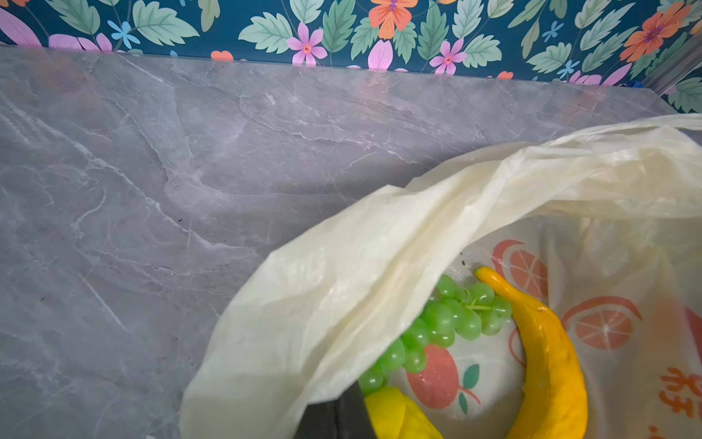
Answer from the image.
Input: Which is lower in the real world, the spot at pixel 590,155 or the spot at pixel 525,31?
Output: the spot at pixel 525,31
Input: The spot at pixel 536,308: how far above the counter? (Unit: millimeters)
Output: 23 millimetres
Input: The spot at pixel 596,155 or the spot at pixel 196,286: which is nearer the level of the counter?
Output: the spot at pixel 196,286
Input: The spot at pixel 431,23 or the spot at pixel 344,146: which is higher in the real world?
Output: the spot at pixel 431,23
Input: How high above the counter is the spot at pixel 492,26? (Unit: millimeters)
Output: 58 millimetres
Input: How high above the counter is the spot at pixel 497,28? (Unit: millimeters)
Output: 55 millimetres
